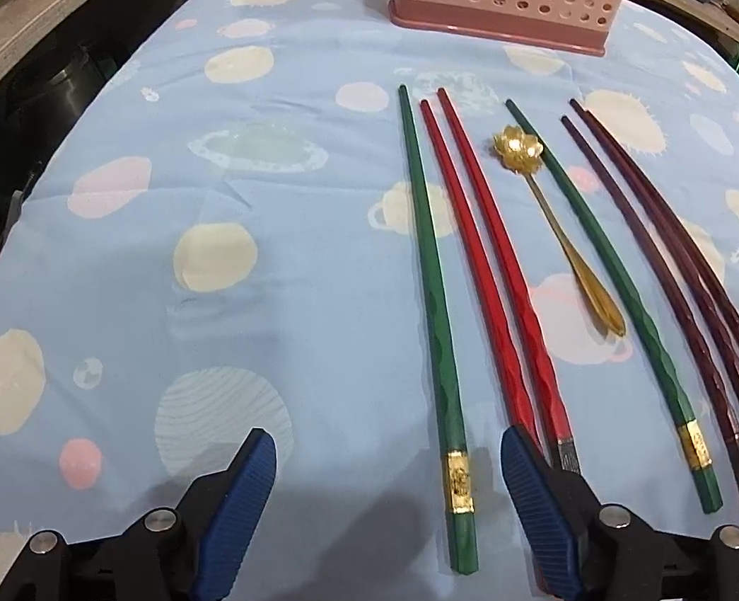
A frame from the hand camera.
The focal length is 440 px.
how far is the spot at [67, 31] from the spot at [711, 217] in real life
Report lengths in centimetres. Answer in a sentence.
The estimated distance from the spot at [67, 31] to the spot at [711, 217] is 66.8 centimetres.

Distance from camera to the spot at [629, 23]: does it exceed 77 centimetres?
no

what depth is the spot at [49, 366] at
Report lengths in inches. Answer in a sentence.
The z-distance from the camera to the spot at [49, 366] is 5.5 inches.

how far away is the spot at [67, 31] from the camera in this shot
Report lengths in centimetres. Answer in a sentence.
The spot at [67, 31] is at a depth of 36.3 centimetres.

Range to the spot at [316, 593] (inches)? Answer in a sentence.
The camera is separated from the spot at [316, 593] by 4.3 inches.

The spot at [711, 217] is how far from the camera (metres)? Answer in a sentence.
Looking through the camera, the spot at [711, 217] is about 0.202 metres away.

